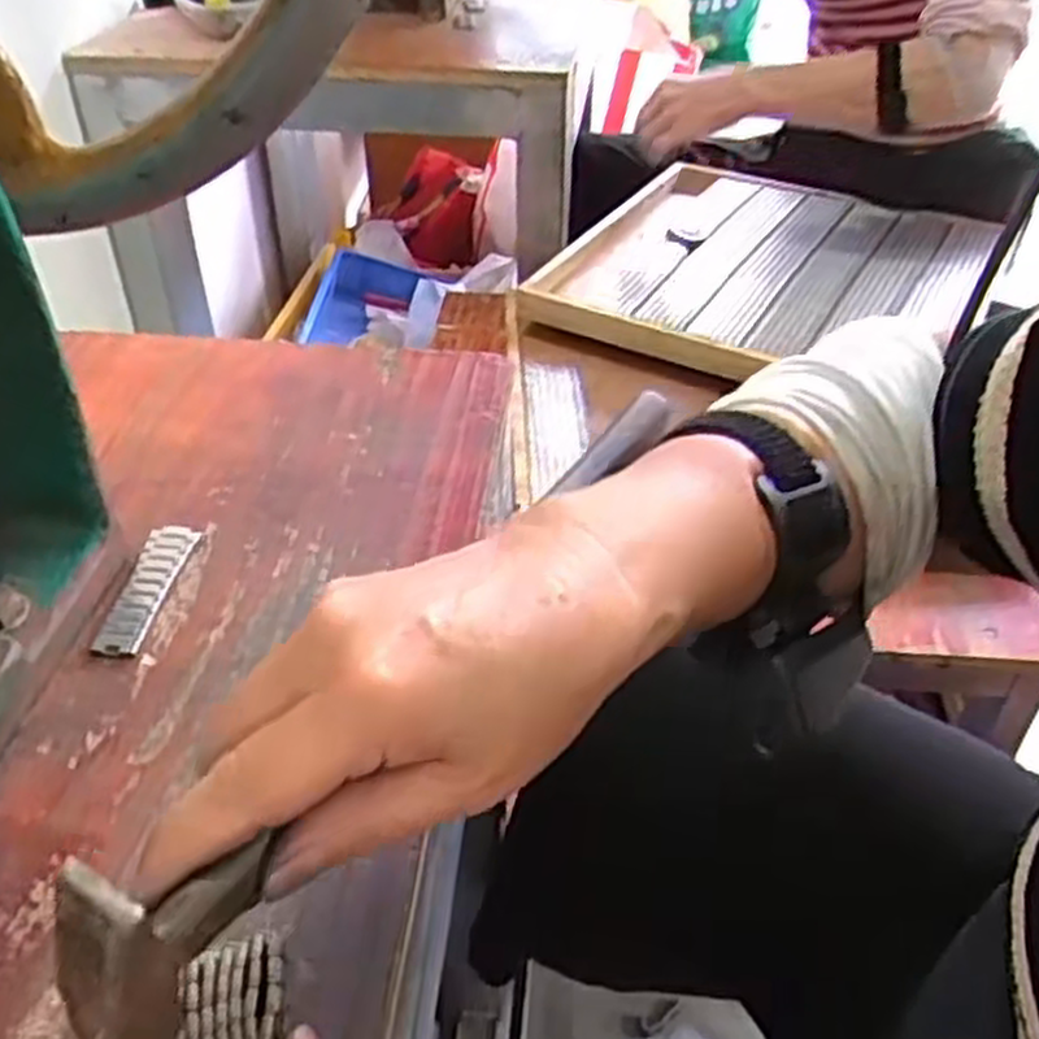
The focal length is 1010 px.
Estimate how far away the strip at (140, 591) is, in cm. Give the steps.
Opposite edges: (181, 525), (108, 657)
Physical size ≈ 6.2 cm
Apparent size = √((181 - 108)² + (657 - 525)²) = 151 px
Distance from the camera = focal length · physical size / apparent size = 1010 · 6.2 / 151 = 41.5 cm
